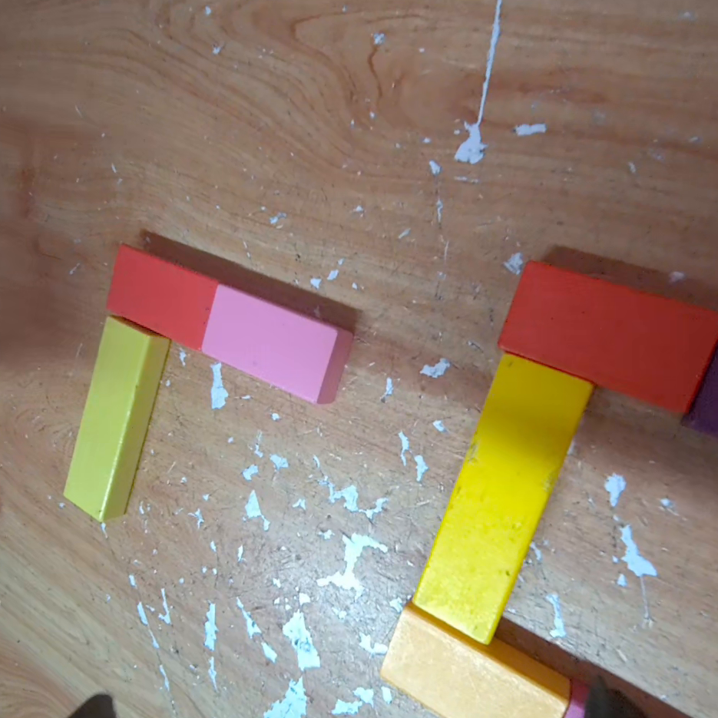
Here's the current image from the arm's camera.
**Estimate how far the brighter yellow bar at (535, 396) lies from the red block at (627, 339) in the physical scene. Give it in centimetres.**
3.1

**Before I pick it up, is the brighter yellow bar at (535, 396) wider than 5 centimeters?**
nope

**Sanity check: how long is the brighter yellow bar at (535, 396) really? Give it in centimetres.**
8.9

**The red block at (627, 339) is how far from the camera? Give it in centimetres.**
15.8

